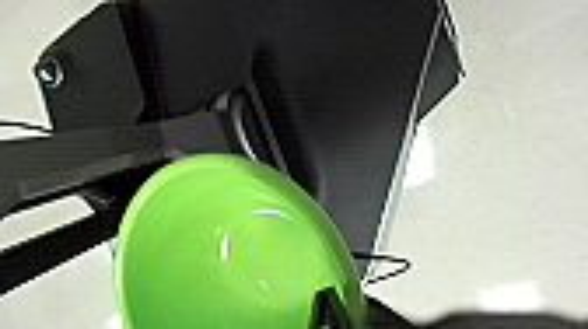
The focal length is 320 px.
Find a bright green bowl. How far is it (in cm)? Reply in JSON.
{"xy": [232, 250], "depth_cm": 18.0}
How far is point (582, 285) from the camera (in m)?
0.633
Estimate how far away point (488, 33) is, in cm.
58.9
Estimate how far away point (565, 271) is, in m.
0.633
